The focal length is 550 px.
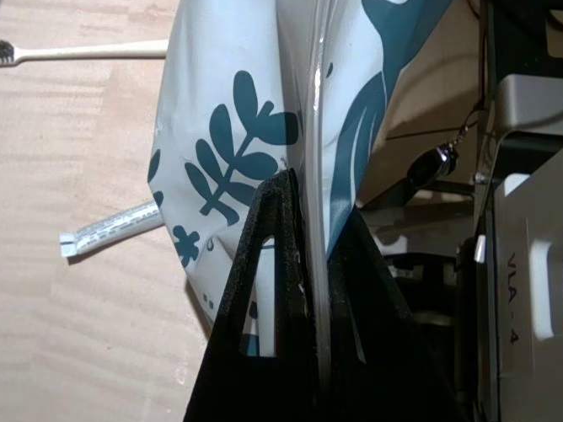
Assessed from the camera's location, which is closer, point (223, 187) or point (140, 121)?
point (223, 187)

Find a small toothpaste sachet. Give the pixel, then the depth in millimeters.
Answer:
(109, 231), 262 millimeters

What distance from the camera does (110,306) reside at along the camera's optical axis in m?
0.259

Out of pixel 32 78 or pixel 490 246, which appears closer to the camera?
pixel 32 78

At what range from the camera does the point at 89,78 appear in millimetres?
301

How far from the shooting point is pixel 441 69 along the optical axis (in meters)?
1.225

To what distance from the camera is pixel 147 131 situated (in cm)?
29.4

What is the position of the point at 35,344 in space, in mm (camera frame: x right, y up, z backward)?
(-114, -62, -248)

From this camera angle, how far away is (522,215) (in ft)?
1.221

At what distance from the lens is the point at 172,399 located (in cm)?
24.7

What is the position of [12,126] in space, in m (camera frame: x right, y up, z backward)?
(-0.144, 0.045, -0.285)

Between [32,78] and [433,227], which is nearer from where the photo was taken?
[32,78]

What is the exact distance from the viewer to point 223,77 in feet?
0.472

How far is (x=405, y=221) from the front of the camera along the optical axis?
834 mm

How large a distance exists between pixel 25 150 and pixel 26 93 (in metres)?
0.034

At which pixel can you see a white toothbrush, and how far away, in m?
(67,51), 0.301 m

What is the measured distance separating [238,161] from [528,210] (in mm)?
277

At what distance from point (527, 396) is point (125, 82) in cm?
30.1

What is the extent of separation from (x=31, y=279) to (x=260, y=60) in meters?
0.181
